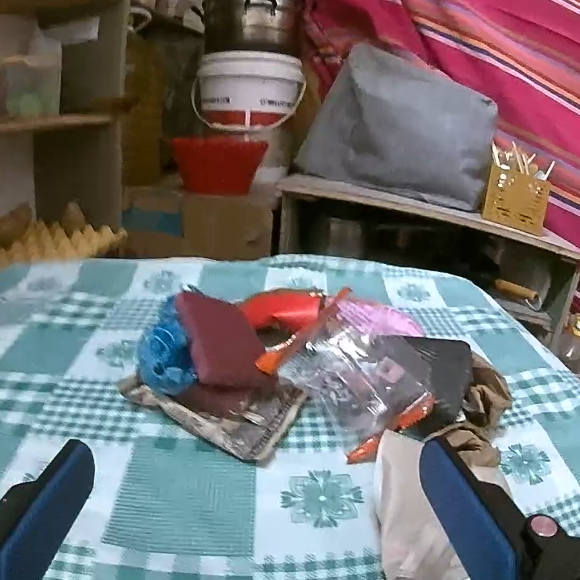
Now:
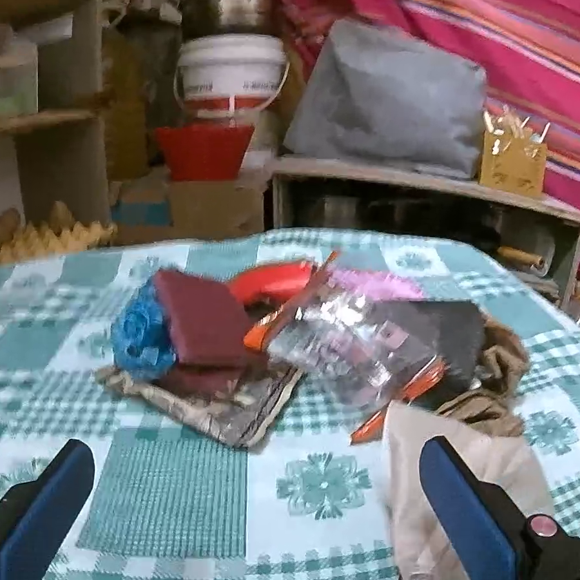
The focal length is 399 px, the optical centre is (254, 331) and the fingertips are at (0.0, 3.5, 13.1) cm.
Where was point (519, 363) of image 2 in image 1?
[502, 400]
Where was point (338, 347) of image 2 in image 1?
[341, 376]
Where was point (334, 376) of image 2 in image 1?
[336, 401]
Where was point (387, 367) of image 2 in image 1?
[384, 399]
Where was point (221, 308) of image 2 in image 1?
[237, 332]
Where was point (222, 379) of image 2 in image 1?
[235, 397]
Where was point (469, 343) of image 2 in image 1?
[458, 380]
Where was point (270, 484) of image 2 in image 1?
[276, 495]
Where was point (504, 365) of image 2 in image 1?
[488, 401]
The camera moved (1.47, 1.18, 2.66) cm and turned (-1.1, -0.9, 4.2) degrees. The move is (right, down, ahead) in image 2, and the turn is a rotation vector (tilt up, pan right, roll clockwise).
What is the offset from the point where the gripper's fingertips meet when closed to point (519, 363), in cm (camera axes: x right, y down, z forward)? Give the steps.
In image 1: (502, 400)
Lens distortion: too large to triangulate
Depth by eye ≈ 21.2 cm
Right of the camera ≈ 16.9 cm
Down from the camera ≈ 2.0 cm
From the fingertips = (right, down, depth) - fingertips = (16.9, 2.0, 21.2) - (0.0, 3.5, 13.1) = (16.9, -1.5, 8.1) cm
Between the fingers? no
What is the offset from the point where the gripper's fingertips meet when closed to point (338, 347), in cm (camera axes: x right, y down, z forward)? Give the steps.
In image 1: (341, 376)
Lens distortion: too large to triangulate
Depth by eye ≈ 23.6 cm
Right of the camera = (x - centre x) · depth / focal length = (338 - 254) · 23.6 / 399 = 5.0 cm
Down from the camera = (y - centre y) · depth / focal length = (347 - 331) · 23.6 / 399 = 0.9 cm
From the fingertips = (right, down, depth) - fingertips = (5.0, 0.9, 23.6) - (0.0, 3.5, 13.1) = (5.0, -2.6, 10.5) cm
Between the fingers? no
